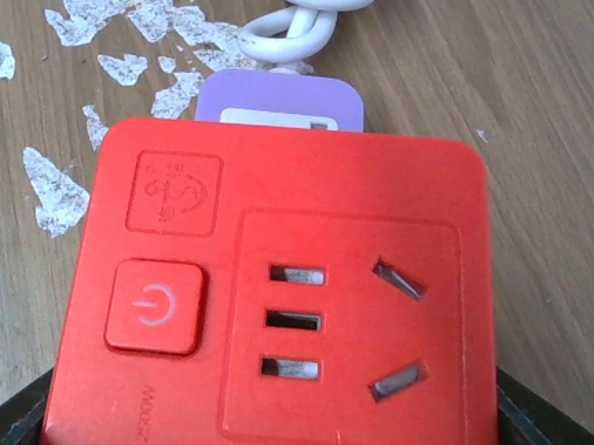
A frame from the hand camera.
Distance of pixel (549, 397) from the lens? 16.5 centimeters
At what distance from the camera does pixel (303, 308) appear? 7.4 centimeters
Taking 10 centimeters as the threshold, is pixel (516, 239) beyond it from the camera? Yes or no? yes
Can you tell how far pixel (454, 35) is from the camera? 20.8 centimeters
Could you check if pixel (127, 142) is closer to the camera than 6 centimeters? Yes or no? no
